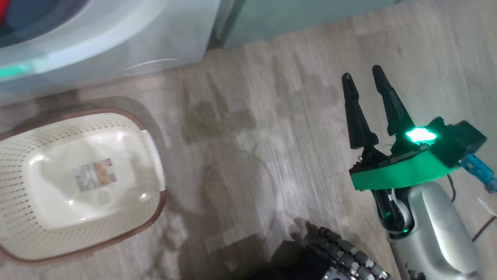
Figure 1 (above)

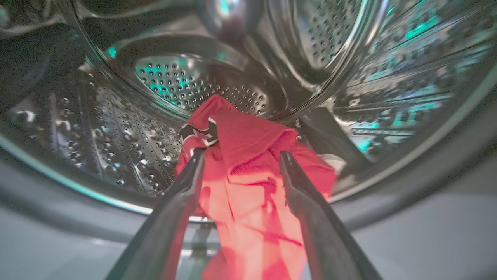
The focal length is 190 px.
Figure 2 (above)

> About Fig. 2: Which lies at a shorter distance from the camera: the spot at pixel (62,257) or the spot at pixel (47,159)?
the spot at pixel (62,257)
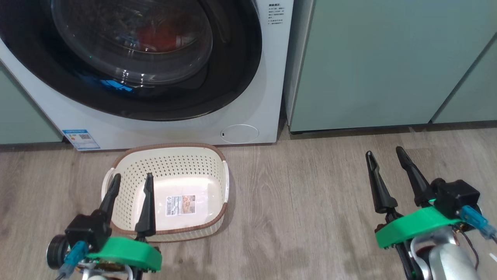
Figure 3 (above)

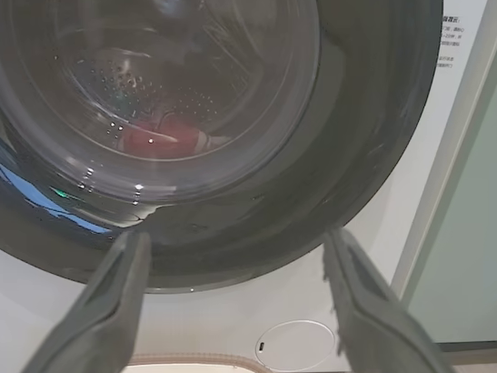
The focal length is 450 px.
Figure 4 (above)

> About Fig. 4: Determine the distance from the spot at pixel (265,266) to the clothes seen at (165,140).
17.2 centimeters
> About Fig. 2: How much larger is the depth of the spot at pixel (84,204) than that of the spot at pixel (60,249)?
2.9 centimeters
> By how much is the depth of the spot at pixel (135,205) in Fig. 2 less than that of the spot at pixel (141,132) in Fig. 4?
30.0 centimeters
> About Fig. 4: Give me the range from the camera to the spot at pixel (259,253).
47.9 centimeters
